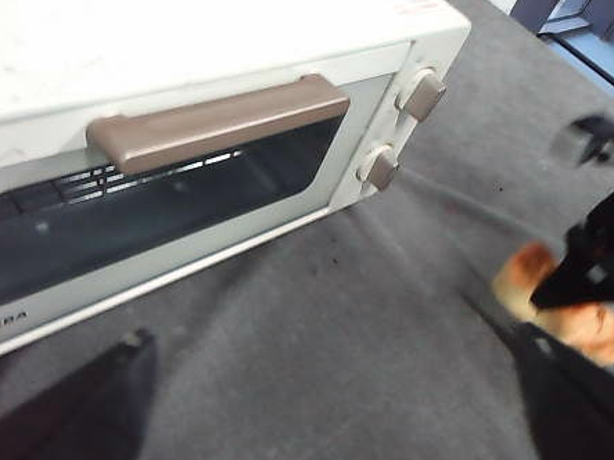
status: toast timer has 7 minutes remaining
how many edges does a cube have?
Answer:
a cube has 12 edges.
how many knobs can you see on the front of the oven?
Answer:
there are two knobs.
Depth comparison between the bread at x=586, y=330 and the oven at x=146, y=67: which is farther? Reply in plain English.
Answer:
The bread is farther.
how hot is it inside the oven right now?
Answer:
i can't tell the temperature from a photo.
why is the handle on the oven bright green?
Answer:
it's not green, it's brownish
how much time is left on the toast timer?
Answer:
the toast timer has 7 minutes left.
